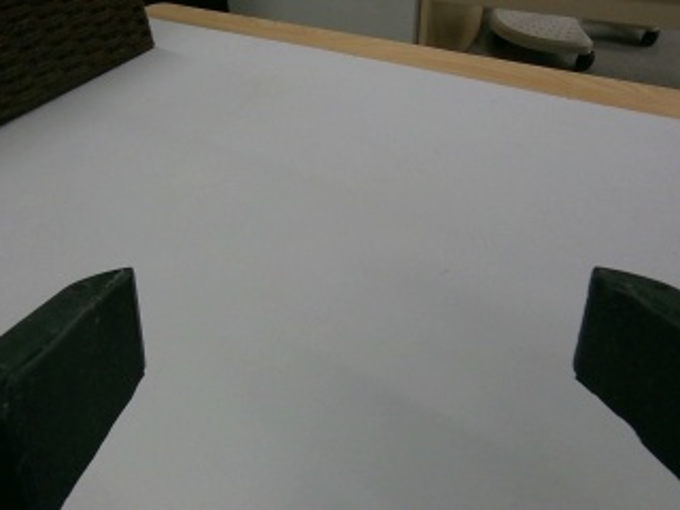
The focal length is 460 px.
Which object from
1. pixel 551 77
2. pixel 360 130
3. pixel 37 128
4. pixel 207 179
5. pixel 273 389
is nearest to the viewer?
pixel 273 389

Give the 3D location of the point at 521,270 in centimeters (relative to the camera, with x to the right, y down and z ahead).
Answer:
(9.6, 0.8, 25.0)

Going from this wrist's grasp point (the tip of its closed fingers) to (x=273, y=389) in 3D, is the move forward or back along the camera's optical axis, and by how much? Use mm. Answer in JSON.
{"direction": "forward", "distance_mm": 94}

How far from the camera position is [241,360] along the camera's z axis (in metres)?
0.218

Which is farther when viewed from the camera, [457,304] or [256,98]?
[256,98]

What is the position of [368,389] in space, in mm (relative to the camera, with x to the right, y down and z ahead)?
(12, 60, 205)

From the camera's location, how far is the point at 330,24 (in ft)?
5.036

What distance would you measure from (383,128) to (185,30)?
1.068 ft

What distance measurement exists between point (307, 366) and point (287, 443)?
36 mm

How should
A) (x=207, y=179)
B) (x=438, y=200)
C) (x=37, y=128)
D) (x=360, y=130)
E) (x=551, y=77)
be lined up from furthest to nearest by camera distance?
(x=551, y=77), (x=37, y=128), (x=360, y=130), (x=207, y=179), (x=438, y=200)

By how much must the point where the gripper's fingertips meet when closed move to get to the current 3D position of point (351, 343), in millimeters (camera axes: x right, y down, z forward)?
(3, 36, 110)

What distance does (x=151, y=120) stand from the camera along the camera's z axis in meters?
0.386

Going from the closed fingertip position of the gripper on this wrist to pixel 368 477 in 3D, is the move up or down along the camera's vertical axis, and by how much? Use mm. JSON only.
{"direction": "down", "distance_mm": 80}

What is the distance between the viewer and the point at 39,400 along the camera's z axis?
0.198ft

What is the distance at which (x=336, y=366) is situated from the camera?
0.702 ft

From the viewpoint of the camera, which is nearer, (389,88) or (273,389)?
(273,389)

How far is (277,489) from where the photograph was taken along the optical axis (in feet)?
0.580

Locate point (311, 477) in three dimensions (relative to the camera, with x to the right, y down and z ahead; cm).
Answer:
(-1.1, 8.7, 18.0)

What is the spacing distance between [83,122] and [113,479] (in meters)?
0.322

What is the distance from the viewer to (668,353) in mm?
77

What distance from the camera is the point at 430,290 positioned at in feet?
0.798

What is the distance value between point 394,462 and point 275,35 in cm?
49.8

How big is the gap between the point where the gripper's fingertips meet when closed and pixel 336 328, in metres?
0.120

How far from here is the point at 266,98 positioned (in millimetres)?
401

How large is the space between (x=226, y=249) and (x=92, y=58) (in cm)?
31.0

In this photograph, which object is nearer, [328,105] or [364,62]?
[328,105]

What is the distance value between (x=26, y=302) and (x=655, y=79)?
6.056 ft
